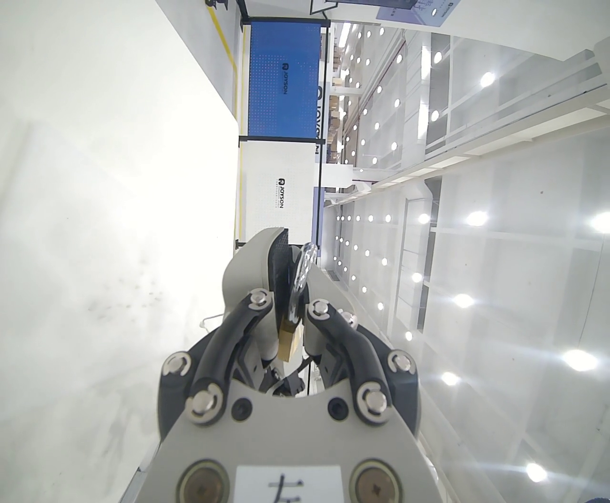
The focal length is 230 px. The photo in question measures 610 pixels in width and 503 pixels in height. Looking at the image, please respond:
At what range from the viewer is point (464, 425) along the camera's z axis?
3.67m

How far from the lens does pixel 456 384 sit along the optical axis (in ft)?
12.74

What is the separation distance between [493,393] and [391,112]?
5.95m

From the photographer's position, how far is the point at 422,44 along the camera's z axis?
415.8cm

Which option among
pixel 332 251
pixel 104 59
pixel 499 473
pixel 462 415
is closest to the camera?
pixel 104 59

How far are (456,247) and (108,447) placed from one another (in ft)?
16.02

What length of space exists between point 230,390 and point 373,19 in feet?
12.68

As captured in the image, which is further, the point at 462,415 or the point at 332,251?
the point at 332,251

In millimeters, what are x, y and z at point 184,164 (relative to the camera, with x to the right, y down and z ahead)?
(-177, -139, 354)

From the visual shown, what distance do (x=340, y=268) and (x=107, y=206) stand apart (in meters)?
7.50

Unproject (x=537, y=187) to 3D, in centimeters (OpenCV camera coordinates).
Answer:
(317.0, -84.9, 275.4)

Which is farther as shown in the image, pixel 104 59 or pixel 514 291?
pixel 514 291

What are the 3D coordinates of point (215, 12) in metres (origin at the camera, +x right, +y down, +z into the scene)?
(-0.741, -2.177, 1.902)

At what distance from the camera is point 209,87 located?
41.4 centimetres

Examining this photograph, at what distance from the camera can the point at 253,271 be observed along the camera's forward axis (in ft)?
0.34

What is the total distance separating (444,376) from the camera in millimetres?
4151

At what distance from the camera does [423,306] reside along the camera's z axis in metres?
4.85

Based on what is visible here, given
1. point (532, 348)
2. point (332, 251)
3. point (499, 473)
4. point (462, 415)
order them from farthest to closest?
1. point (332, 251)
2. point (462, 415)
3. point (499, 473)
4. point (532, 348)

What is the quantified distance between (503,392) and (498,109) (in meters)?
4.11

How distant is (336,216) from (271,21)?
5.12 m

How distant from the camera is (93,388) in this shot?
0.21m

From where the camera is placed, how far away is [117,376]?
9.50 inches

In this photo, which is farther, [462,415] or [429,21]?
[462,415]
